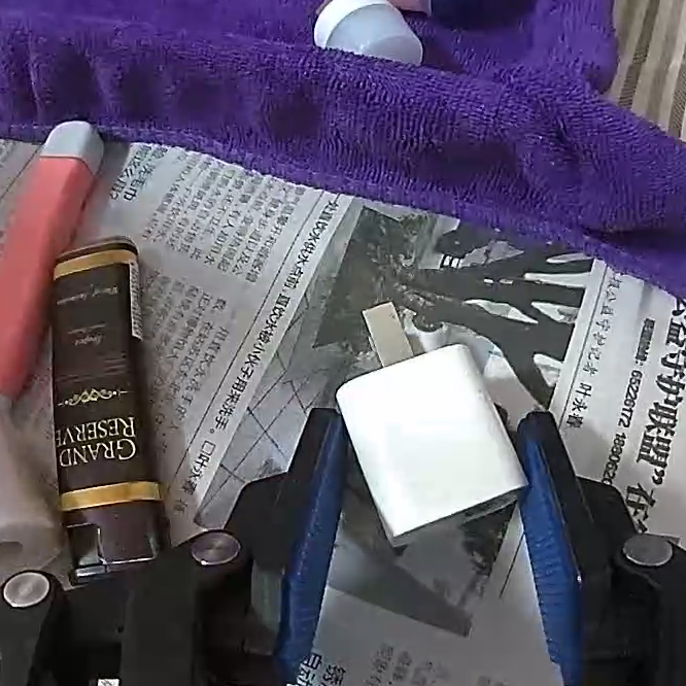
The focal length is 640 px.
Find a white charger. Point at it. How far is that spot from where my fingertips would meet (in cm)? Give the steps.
Where the fingertips would meet: pixel (436, 442), depth ≈ 12.9 cm
White charger: pixel (420, 420), depth ≈ 10.7 cm
Ahead = object depth − fingertip depth = 10.7 − 12.9 = -2.2 cm
Right of the fingertips ≈ -0.3 cm
Down from the fingertips ≈ -1.0 cm
Total distance = √(ahead² + right² + down²) = √((-2.2)² + (-0.3)² + (-1.0)²) = 2.4 cm
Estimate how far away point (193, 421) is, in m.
0.127
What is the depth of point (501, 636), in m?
0.108
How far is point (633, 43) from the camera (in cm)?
19.1
